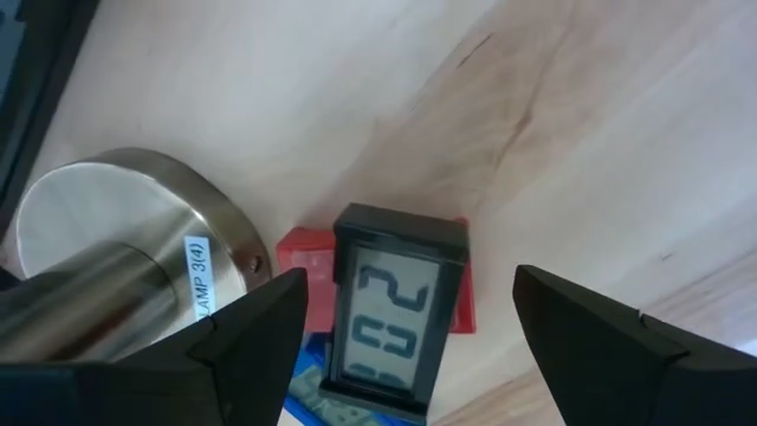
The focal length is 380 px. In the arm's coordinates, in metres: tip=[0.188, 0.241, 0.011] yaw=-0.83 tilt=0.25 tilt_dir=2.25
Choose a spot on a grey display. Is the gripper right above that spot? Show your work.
Grey display: at (388, 310)
Where the gripper would land: (416, 284)
Offset right in the image ≈ -0.006 m
Offset up in the image ≈ -0.005 m
Image right, in the arm's axes = (cos(yaw), sin(yaw)) = (cos(-0.83), sin(-0.83)) = (0.675, -0.738)
Image up, in the arm's axes = (-sin(yaw), cos(yaw)) = (0.738, 0.675)
Move = offset right × image right + offset up × image up = -0.006 × (0.675, -0.738) + (-0.005) × (0.738, 0.675) = (-0.008, 0.001) m
New position = tip + move = (0.188, 0.241) + (-0.008, 0.001) = (0.180, 0.242) m
Length of the move = √((-0.008)² + 0.001²) = 0.008 m
Lined up (within 0.02 m)? 0.008 < 0.02, so yes
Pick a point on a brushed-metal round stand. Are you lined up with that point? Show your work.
Brushed-metal round stand: at (112, 256)
Where the gripper would land: (416, 284)
Offset right in the image ≈ -0.101 m
Offset up in the image ≈ 0.000 m
Image right, in the arm's axes = (cos(yaw), sin(yaw)) = (cos(-0.83), sin(-0.83)) = (0.675, -0.738)
Image up, in the arm's axes = (-sin(yaw), cos(yaw)) = (0.738, 0.675)
Move = offset right × image right + offset up × image up = -0.101 × (0.675, -0.738) + 0.000 × (0.738, 0.675) = (-0.068, 0.075) m
New position = tip + move = (0.188, 0.241) + (-0.068, 0.075) = (0.120, 0.316) m
Length of the move = √((-0.068)² + 0.075²) = 0.101 m
Lined up (within 0.02 m)? 0.101 ≥ 0.02, so no
